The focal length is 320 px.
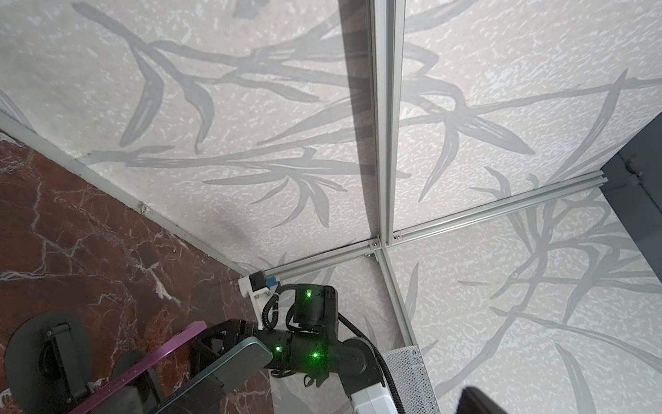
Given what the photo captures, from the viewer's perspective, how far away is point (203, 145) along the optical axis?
17.48 inches

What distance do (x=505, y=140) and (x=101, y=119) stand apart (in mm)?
670

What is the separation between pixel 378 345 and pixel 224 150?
0.629m

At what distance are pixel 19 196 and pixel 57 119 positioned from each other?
0.099 meters

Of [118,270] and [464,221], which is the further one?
[464,221]

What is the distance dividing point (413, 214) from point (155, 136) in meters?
0.641

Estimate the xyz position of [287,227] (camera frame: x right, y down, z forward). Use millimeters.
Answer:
(-104, 44, 737)

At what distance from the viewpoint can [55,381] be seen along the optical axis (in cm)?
26.4

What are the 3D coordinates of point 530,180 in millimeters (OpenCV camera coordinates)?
(488, -59, 861)

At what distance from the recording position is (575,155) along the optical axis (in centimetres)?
79.5

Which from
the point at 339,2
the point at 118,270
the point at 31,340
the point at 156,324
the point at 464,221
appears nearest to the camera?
the point at 31,340

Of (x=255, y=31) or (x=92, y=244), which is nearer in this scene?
(x=255, y=31)

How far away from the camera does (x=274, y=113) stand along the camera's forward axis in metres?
0.434

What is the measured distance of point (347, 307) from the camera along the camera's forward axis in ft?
2.917

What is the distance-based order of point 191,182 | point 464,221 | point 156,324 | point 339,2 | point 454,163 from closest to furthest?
point 339,2, point 156,324, point 191,182, point 454,163, point 464,221

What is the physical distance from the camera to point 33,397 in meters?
0.243

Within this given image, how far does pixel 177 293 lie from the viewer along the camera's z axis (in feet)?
1.622

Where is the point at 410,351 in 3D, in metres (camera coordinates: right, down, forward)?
(0.171, 0.296, 0.717)

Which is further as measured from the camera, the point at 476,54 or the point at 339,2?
the point at 476,54

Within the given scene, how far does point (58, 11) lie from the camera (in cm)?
26.0

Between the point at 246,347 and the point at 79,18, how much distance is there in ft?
1.074

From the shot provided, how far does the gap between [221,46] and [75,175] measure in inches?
8.84

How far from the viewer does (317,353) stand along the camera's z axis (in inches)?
18.58
